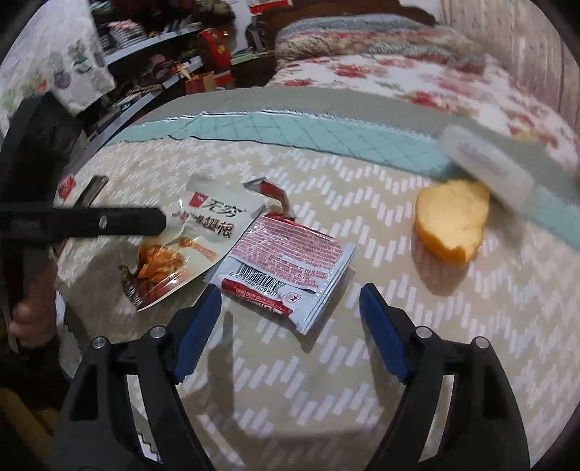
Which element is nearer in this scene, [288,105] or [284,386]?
[284,386]

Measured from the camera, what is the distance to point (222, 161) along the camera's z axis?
0.242 m

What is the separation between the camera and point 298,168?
21.1 centimetres

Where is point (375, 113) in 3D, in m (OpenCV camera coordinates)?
(0.124, -0.174, 0.276)

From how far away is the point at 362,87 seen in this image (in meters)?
0.544

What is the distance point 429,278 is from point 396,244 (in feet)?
0.114

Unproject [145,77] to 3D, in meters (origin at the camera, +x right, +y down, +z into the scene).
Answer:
(-0.925, -1.002, 0.945)

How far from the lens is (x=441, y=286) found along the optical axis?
0.121 m

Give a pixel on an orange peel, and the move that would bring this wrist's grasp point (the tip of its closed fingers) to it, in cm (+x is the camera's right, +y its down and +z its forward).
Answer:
(451, 225), offset (11.0, -4.2, -0.4)

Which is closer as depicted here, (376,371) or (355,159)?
(376,371)

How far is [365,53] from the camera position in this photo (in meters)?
0.902

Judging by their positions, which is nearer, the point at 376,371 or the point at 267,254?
the point at 376,371

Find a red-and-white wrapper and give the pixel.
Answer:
(286, 268)

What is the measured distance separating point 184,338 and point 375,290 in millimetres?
89

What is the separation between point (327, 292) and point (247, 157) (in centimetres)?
18.2

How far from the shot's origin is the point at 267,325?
0.129 meters

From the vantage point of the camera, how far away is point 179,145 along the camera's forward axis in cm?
29.9

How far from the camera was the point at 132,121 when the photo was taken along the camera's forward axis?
906mm

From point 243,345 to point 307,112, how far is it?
30.3 centimetres
